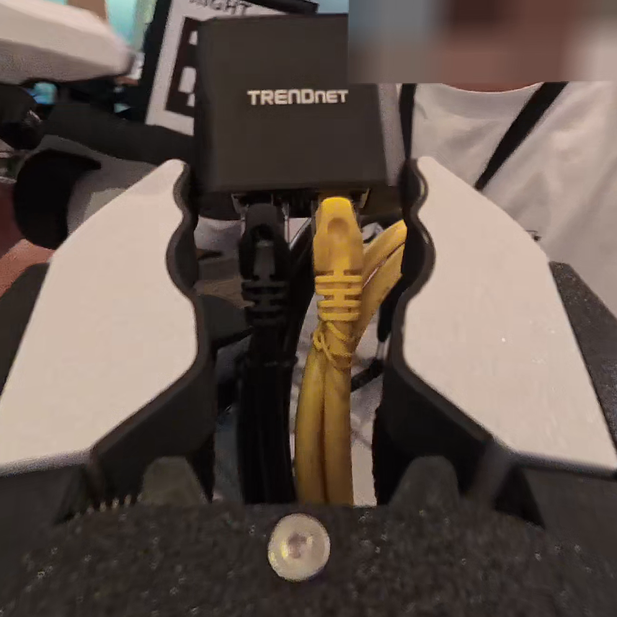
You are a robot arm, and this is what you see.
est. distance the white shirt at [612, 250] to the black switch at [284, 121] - 0.338 meters
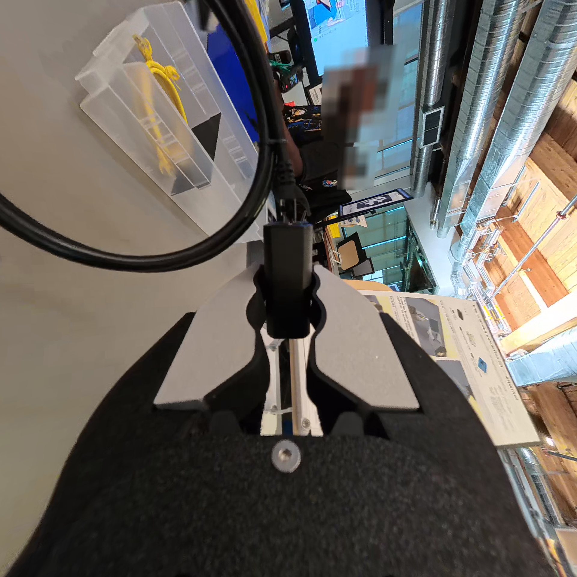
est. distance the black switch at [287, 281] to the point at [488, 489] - 0.083 meters
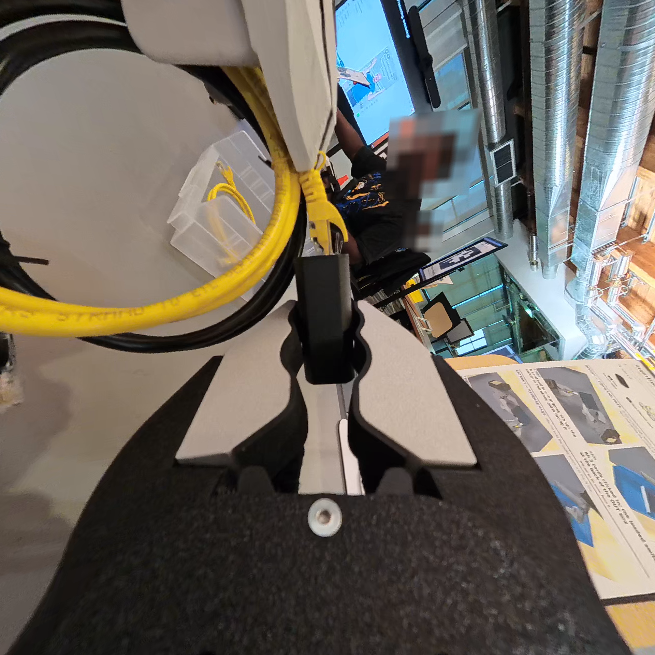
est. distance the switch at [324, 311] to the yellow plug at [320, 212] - 0.040 meters
